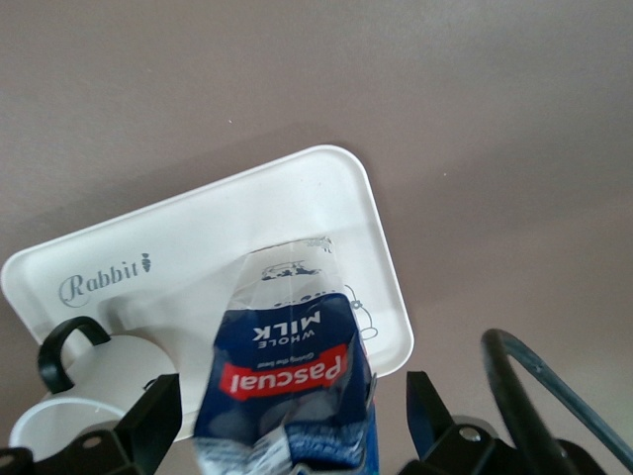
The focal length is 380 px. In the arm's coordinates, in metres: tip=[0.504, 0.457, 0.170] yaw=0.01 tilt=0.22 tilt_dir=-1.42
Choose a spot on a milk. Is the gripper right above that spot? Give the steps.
Milk: at (288, 367)
Going straight down, the gripper lands at: (293, 378)
Error right in the picture ≈ -0.002 m
Error up in the picture ≈ 0.009 m
Picture right, in the arm's axes = (cos(yaw), sin(yaw)) = (cos(0.01), sin(0.01)) = (1.000, 0.010)
Picture up, in the arm's axes = (-sin(yaw), cos(yaw)) = (-0.010, 1.000)
Move = error right × picture right + error up × picture up = -0.002 × (1.000, 0.010) + 0.009 × (-0.010, 1.000) = (-0.002, 0.009) m
Goal = tip + move = (0.504, 0.457) + (-0.002, 0.009) = (0.502, 0.466) m
Length of the move = √((-0.002)² + 0.009²) = 0.009 m
Lined up (within 0.02 m)? 0.009 < 0.02, so yes
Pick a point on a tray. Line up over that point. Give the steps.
Tray: at (298, 198)
Going straight down, the gripper lands at: (293, 378)
Error right in the picture ≈ 0.001 m
Error up in the picture ≈ 0.042 m
Picture right, in the arm's axes = (cos(yaw), sin(yaw)) = (cos(0.01), sin(0.01)) = (1.000, 0.010)
Picture up, in the arm's axes = (-sin(yaw), cos(yaw)) = (-0.010, 1.000)
Move = error right × picture right + error up × picture up = 0.001 × (1.000, 0.010) + 0.042 × (-0.010, 1.000) = (0.001, 0.042) m
Goal = tip + move = (0.504, 0.457) + (0.001, 0.042) = (0.505, 0.499) m
Length of the move = √(0.001² + 0.042²) = 0.042 m
Lined up before moving (within 0.02 m)? 0.042 ≥ 0.02, so no
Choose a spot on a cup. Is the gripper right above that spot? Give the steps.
Cup: at (100, 387)
Going straight down, the gripper lands at: (293, 378)
Error right in the picture ≈ -0.140 m
Error up in the picture ≈ -0.076 m
Picture right, in the arm's axes = (cos(yaw), sin(yaw)) = (cos(0.01), sin(0.01)) = (1.000, 0.010)
Picture up, in the arm's axes = (-sin(yaw), cos(yaw)) = (-0.010, 1.000)
Move = error right × picture right + error up × picture up = -0.140 × (1.000, 0.010) + (-0.076) × (-0.010, 1.000) = (-0.139, -0.077) m
Goal = tip + move = (0.504, 0.457) + (-0.139, -0.077) = (0.365, 0.380) m
Length of the move = √((-0.139)² + (-0.077)²) = 0.159 m
Lined up (within 0.02 m)? 0.159 ≥ 0.02, so no
